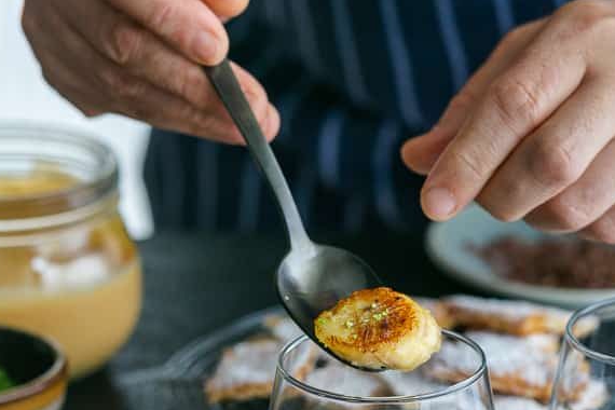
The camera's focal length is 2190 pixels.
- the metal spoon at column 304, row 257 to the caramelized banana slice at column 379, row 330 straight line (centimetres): 8.9
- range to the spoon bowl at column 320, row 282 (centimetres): 82.4
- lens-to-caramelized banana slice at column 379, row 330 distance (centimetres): 74.2
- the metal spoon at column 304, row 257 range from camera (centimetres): 82.4
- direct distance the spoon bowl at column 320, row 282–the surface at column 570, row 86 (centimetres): 12.1
